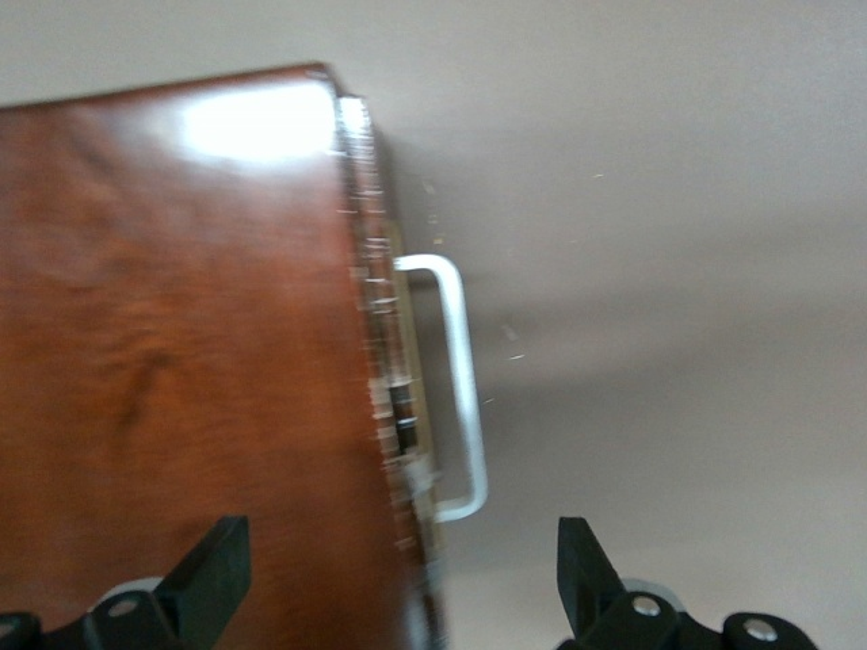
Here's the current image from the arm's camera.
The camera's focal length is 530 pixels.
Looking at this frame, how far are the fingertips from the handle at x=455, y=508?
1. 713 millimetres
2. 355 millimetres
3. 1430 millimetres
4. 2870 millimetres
2
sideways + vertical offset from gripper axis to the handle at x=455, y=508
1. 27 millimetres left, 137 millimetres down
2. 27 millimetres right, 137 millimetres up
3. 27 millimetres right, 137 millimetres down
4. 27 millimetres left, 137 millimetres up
3
